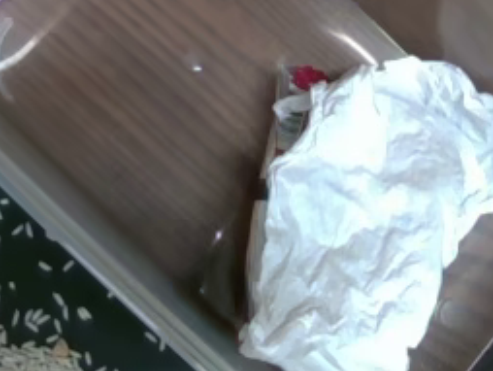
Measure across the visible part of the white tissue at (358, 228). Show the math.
Real span ~ 7.9 cm
Edge pixels: (268, 181), (442, 273)
Apparent span = sqrt((442 - 268)**2 + (273 - 181)**2) = 197 px
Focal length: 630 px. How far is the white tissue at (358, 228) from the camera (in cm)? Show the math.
Depth = focal length * real span / apparent span = 630 * 7.9 / 197 = 25.3 cm
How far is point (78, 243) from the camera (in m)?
0.200
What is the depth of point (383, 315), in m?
0.245
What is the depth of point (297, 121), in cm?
26.5
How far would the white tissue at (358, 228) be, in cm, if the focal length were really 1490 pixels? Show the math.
Depth = focal length * real span / apparent span = 1490 * 7.9 / 197 = 59.8 cm
